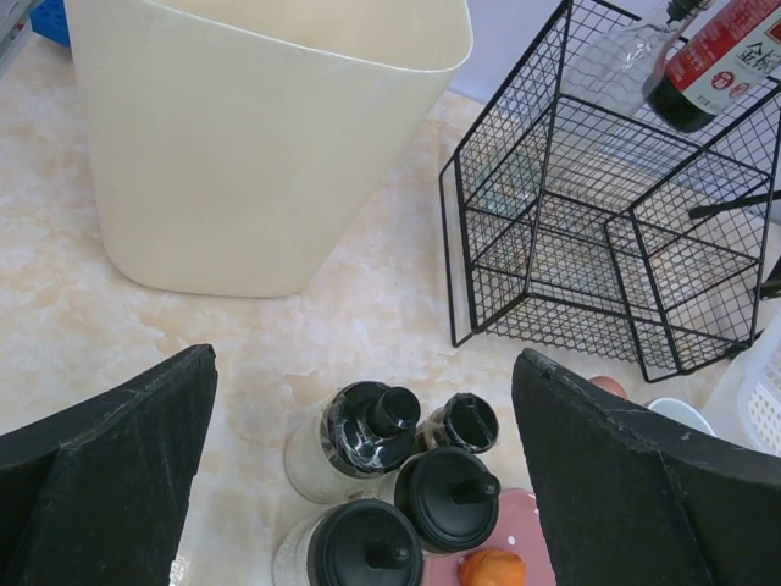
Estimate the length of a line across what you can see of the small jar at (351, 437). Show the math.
Real span ≈ 5.3 cm
Edge pixels: (324, 407), (384, 474)
Span in the image = √((384 − 324)² + (474 − 407)²) = 90 px
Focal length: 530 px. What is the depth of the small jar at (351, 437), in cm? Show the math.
Distance from the camera = focal length × real span ÷ span in the image = 530 × 5.3 ÷ 90 = 31.2 cm
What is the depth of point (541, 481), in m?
0.123
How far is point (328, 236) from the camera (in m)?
0.384
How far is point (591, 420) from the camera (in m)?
0.095
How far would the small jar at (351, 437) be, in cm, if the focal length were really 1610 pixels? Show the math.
Distance from the camera = focal length × real span ÷ span in the image = 1610 × 5.3 ÷ 90 = 94.8 cm
